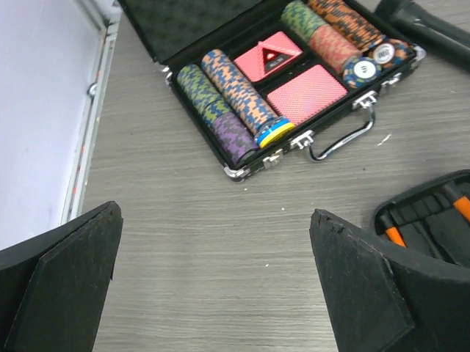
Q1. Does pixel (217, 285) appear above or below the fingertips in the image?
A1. below

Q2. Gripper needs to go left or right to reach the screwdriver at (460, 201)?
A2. right

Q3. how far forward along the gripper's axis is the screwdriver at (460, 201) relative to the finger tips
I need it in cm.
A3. about 8 cm

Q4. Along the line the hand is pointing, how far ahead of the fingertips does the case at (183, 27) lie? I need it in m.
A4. about 0.39 m

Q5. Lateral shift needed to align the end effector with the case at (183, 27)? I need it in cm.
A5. 5 cm to the left

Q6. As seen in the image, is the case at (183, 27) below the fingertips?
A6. no

